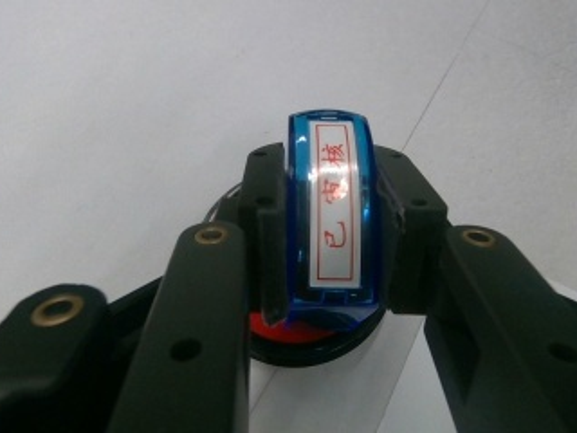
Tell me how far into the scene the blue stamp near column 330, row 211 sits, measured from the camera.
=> 98 millimetres
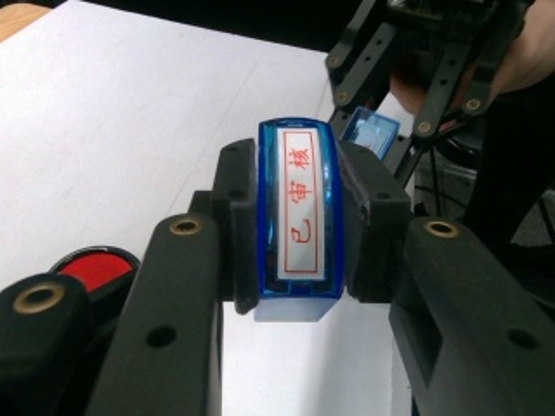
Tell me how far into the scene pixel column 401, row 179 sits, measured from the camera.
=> 176 millimetres
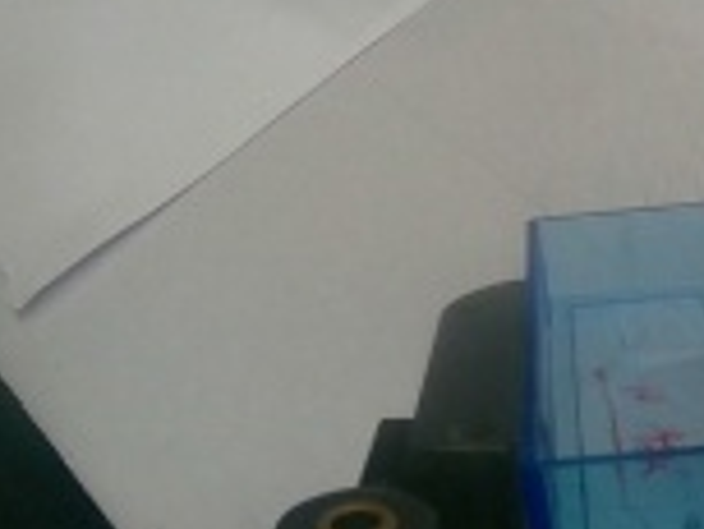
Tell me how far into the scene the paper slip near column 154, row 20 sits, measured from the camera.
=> 289 millimetres
